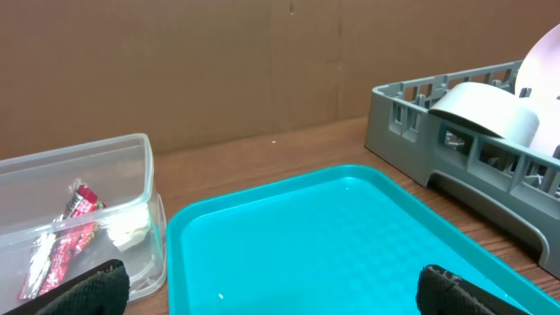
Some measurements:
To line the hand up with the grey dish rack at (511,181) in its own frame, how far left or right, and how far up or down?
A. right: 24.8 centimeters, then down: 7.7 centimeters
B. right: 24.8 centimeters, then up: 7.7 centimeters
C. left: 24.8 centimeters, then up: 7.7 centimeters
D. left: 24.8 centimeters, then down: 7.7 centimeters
A
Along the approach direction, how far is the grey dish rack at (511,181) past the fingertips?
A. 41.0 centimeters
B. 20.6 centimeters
B
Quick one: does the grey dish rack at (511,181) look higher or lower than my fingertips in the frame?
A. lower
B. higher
B
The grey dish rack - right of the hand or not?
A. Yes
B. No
A
